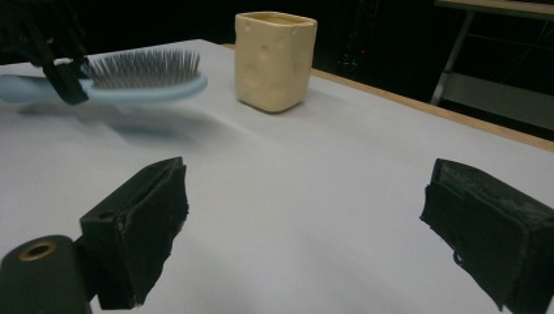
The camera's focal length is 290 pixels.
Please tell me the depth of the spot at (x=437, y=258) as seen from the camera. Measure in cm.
Maybe 20.2 centimetres.
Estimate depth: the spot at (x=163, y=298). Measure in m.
Around 0.165 metres.
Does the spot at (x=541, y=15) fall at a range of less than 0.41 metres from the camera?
No.
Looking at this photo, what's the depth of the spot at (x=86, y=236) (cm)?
The camera is 6.1 centimetres from the spot at (x=86, y=236).
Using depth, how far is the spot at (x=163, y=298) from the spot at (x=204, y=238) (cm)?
4.7 centimetres or so.
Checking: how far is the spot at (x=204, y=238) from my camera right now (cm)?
It's 20.2 centimetres away.
